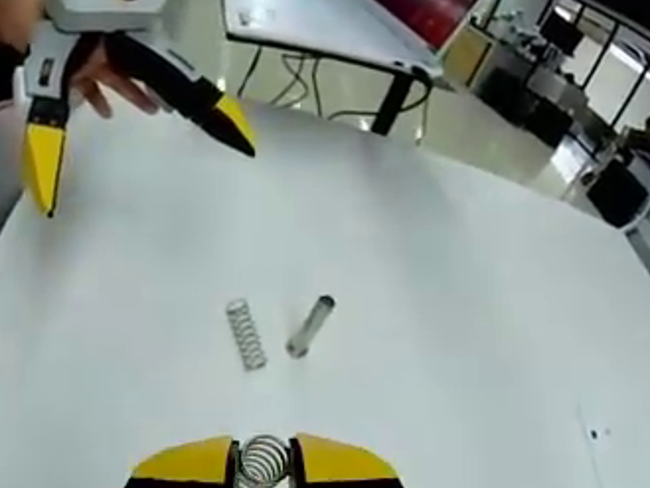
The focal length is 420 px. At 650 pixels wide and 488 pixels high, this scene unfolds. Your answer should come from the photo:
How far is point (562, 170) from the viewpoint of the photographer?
4.369 m

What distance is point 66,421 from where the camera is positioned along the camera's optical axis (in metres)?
0.192

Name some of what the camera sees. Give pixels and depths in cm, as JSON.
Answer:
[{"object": "spring", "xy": [269, 455], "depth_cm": 11.3}]

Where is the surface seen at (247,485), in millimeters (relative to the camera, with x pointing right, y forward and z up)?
(-21, 110, -73)

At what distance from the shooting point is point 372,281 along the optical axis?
38.6 cm

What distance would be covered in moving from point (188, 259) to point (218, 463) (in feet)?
0.819

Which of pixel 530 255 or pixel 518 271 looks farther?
pixel 530 255

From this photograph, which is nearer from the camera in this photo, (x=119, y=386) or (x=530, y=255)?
(x=119, y=386)

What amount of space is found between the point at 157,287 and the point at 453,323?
0.272 m

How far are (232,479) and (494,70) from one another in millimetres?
5472

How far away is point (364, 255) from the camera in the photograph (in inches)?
16.10

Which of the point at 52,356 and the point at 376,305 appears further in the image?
the point at 376,305

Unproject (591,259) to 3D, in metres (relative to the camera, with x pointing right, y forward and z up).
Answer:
(0.510, 0.677, -0.025)

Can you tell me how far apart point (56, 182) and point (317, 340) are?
8.42 inches

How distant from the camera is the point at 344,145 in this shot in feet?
1.860

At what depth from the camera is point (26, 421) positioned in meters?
0.179

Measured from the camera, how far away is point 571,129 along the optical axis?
4.953 m

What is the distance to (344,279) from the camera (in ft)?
1.224
